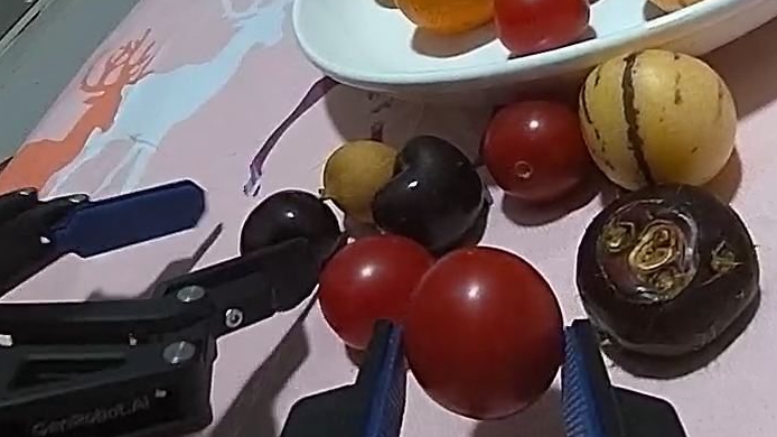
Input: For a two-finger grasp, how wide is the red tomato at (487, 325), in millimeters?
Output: 28
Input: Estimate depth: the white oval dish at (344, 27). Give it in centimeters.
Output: 28.1
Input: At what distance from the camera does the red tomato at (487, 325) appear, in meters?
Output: 0.113
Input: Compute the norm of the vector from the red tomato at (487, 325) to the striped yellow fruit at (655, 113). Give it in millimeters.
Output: 66
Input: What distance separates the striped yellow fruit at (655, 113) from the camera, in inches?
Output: 6.0
